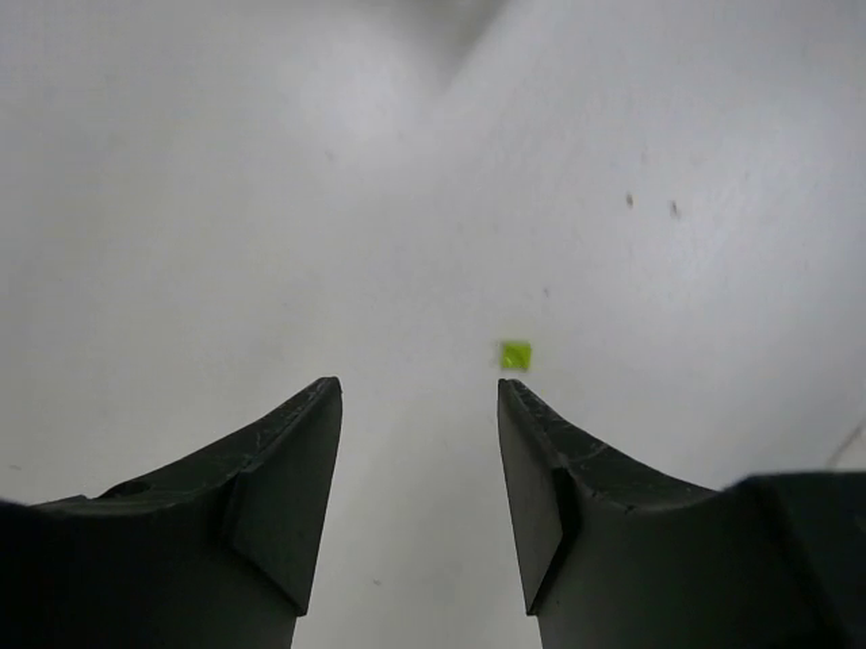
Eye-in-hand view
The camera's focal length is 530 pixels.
Q: can u tell if the small yellow-green lego at (516,350) is left or right of gripper
A: Right, as far as I can tell.
Q: remaining gripper advance to the small yellow-green lego at (516,350)?
A: 11.1 centimetres in the pointing direction.
